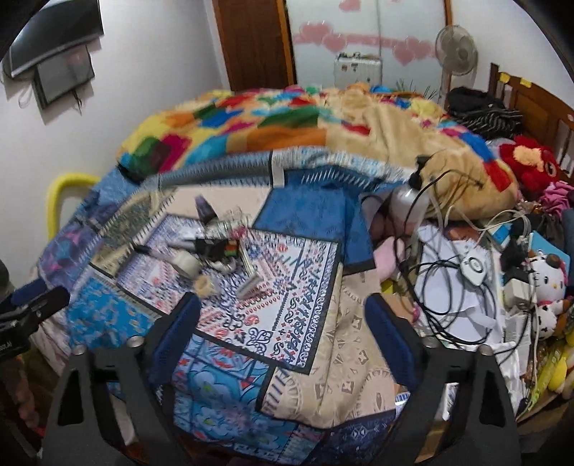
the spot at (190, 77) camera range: 1.633m.
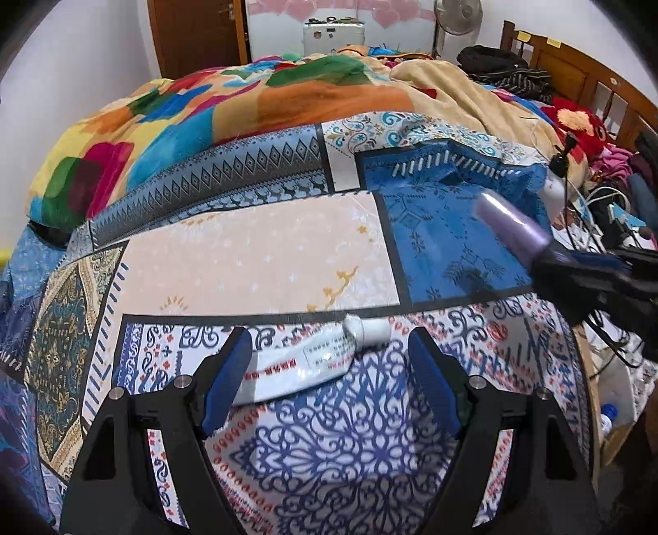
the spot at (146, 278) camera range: 0.148m.
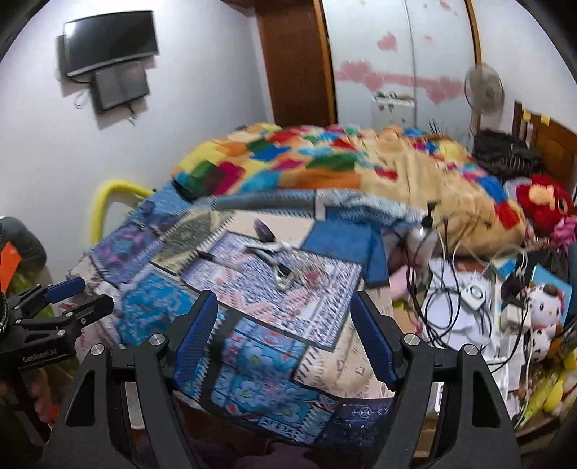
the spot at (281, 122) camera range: 2.636m.
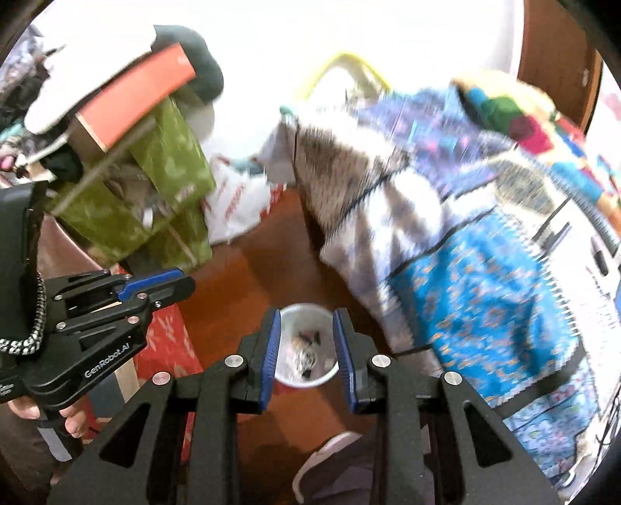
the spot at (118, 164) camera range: 0.380m.
